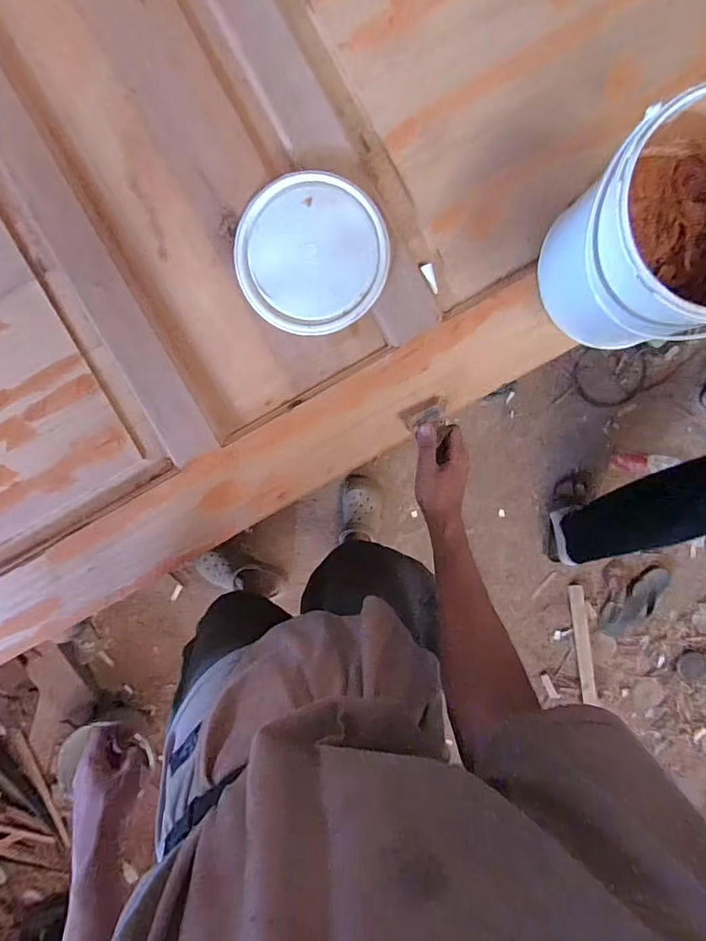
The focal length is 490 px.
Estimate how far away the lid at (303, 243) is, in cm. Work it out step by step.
Endpoints: (312, 171), (312, 337)
Actual span ≈ 19.3 cm
Span in pixels = 337 − 171 = 166 px
Depth = focal length × actual span / span in pixels = 490 × 19.3 / 166 = 57.0 cm
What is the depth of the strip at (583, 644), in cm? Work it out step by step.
Endpoints: (576, 583), (591, 705)
Actual span ≈ 37.1 cm
Span in pixels = √((591 − 576)² + (705 − 583)²) = 123 px
Depth = focal length × actual span / span in pixels = 490 × 37.1 / 123 = 147.8 cm
